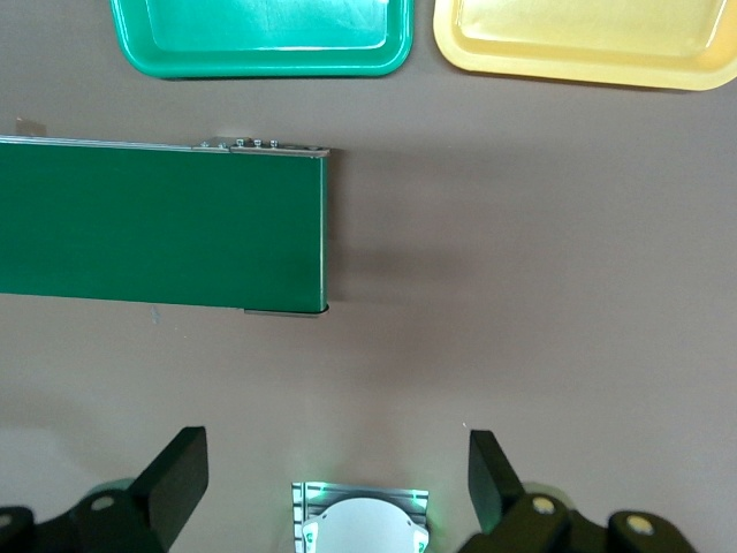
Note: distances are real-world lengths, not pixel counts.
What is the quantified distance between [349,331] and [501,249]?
194 millimetres

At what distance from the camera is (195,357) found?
553 millimetres

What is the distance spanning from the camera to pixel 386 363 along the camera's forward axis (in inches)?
21.23

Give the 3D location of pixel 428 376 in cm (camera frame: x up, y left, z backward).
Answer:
(-11.9, -7.0, -54.4)

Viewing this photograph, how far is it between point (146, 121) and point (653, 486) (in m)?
0.769

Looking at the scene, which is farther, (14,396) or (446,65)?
(14,396)

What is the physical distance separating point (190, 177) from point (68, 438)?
0.482 m

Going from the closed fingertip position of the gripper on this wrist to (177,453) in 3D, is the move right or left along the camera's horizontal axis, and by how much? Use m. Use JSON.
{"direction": "left", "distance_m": 0.046}

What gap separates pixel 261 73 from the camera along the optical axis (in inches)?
15.26

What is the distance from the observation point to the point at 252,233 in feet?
1.322

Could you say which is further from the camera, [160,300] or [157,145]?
[160,300]

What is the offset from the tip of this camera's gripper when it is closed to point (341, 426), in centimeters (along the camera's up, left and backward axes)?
(-13.6, 2.9, -42.4)

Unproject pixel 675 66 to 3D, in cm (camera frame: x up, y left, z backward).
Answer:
(18.0, -25.8, -37.5)

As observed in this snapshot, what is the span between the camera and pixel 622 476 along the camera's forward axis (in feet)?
1.970

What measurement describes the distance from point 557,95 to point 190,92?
34.1cm

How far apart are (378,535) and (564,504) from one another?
0.573 meters

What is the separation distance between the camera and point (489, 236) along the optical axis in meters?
0.463

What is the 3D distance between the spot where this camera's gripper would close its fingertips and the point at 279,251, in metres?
0.271

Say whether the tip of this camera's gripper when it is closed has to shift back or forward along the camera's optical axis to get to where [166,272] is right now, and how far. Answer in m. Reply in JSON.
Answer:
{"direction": "forward", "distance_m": 0.259}

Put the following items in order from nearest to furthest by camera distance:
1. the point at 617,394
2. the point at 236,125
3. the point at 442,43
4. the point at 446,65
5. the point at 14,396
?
the point at 442,43, the point at 446,65, the point at 236,125, the point at 617,394, the point at 14,396

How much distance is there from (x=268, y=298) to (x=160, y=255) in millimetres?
108

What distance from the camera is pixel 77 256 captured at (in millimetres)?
420

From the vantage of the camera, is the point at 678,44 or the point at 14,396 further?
the point at 14,396

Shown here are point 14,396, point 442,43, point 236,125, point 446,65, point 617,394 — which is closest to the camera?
point 442,43

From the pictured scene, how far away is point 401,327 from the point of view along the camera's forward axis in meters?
0.516

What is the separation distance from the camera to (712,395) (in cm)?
53.5

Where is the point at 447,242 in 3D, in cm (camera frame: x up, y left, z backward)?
(3.8, -8.0, -46.8)
